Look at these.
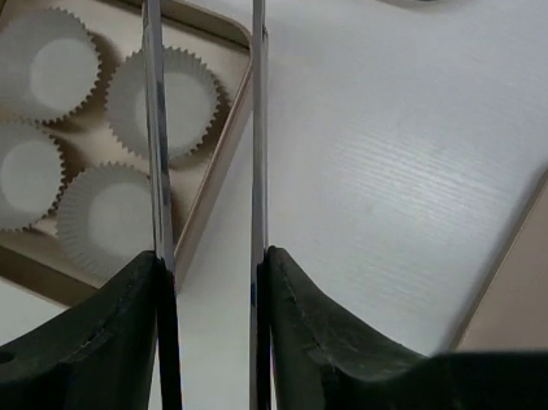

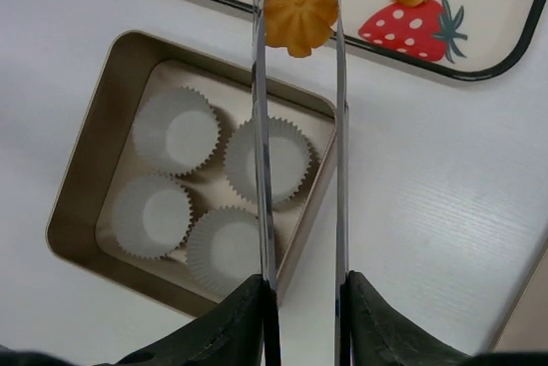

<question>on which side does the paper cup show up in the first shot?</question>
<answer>left</answer>
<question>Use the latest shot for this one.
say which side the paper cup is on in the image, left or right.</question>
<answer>left</answer>
